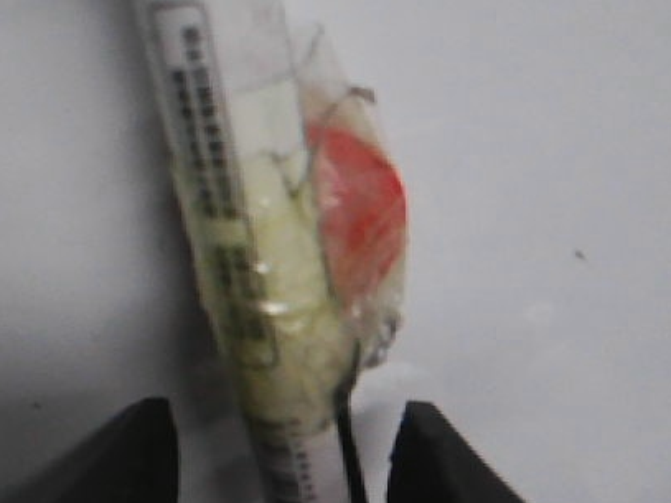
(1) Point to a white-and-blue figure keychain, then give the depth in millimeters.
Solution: no white-and-blue figure keychain in this image
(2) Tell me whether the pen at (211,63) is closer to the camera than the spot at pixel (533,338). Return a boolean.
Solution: true
